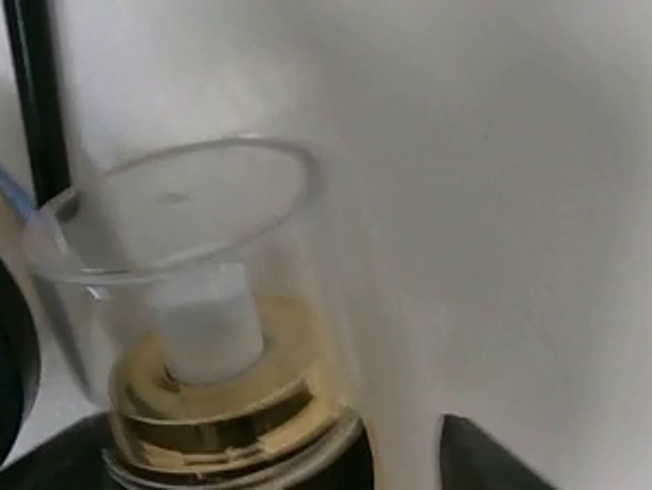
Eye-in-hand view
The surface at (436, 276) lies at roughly 14cm from the camera.
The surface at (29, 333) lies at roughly 12cm from the camera.
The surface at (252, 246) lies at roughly 12cm from the camera.
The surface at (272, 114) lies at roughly 13cm from the camera.
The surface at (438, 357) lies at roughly 15cm from the camera.
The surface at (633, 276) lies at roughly 14cm from the camera.
